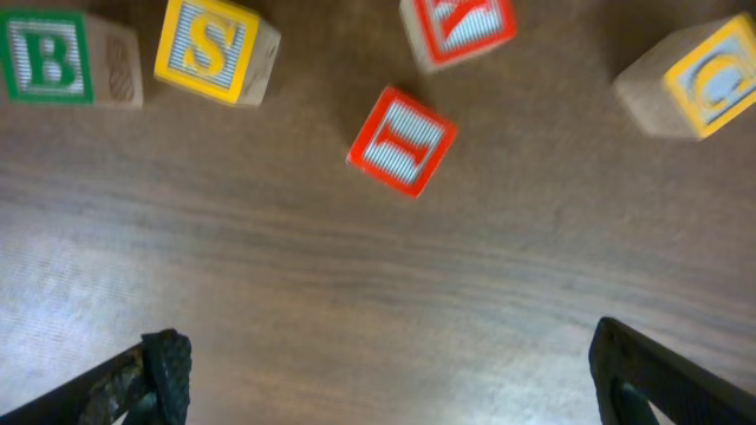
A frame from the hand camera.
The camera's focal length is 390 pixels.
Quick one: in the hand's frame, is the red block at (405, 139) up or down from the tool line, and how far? up 0.035m
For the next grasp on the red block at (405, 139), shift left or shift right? right
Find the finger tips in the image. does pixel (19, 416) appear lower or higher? lower
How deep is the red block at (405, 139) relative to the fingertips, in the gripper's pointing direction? roughly 0.066m
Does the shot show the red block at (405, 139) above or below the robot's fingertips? above
